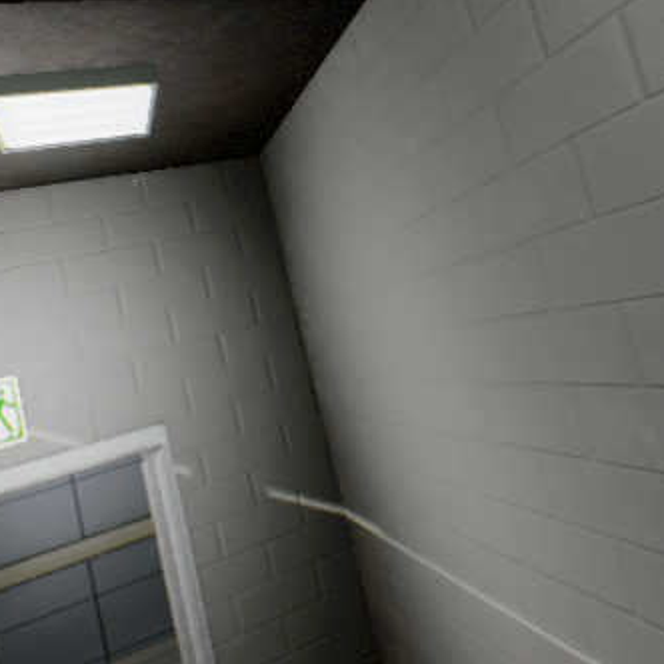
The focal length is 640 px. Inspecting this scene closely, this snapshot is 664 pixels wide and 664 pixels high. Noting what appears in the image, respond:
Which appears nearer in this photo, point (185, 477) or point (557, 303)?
point (557, 303)

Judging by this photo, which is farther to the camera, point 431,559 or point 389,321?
point 431,559

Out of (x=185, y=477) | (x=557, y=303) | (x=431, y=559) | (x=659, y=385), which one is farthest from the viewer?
(x=185, y=477)

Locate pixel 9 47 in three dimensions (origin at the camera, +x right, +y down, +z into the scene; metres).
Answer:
(-0.86, -0.76, 1.66)

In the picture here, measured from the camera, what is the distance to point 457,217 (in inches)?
65.6

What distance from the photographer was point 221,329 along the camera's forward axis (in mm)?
3182

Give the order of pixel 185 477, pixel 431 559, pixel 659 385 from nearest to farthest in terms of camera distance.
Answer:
pixel 659 385, pixel 431 559, pixel 185 477

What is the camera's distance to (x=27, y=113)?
6.52ft

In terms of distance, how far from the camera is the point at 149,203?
3.10 meters

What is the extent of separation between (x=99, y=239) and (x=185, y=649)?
5.72 ft

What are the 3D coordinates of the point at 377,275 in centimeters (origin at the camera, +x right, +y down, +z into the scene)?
(16, -21, 225)

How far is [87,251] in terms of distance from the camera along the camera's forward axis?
3.00m

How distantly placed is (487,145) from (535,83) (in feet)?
0.75

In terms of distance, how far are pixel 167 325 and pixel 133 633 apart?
4052 millimetres

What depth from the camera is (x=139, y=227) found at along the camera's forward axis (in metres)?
3.08

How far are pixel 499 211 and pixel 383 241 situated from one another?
69cm

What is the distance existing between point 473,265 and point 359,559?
2.07 metres

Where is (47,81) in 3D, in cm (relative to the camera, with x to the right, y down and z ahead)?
(-84, -75, 185)

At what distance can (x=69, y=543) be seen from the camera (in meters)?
5.92

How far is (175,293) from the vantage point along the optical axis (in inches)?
123

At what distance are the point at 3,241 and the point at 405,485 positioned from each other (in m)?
2.03

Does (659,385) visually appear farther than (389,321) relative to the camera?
No

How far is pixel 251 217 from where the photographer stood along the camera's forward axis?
10.7ft
